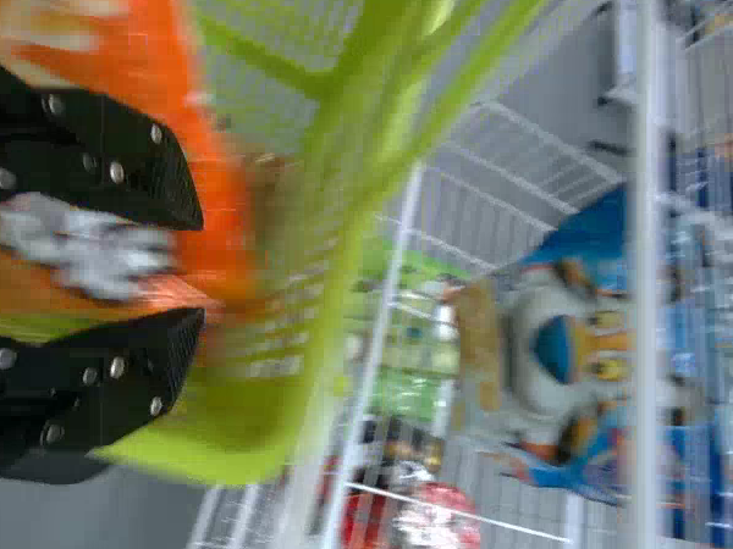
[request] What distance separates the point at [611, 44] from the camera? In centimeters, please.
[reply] 200.1 centimeters
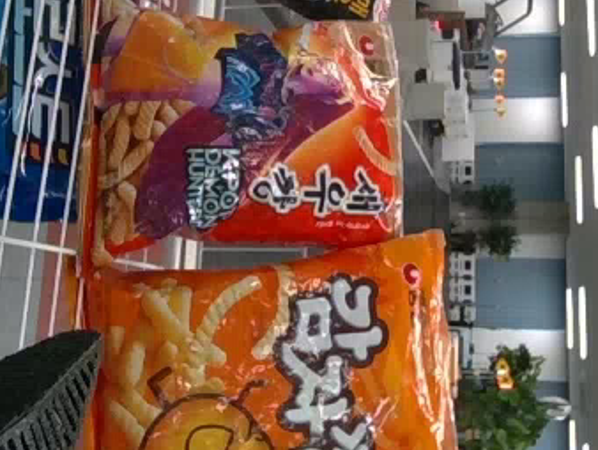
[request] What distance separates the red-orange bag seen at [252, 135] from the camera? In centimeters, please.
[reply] 41.6 centimeters
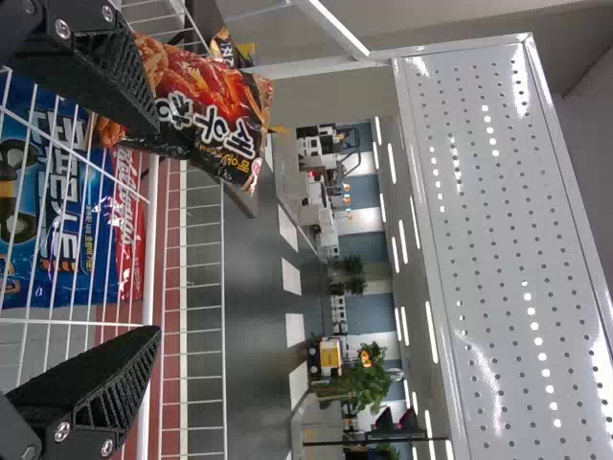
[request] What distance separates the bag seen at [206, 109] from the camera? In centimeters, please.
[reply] 44.4 centimeters
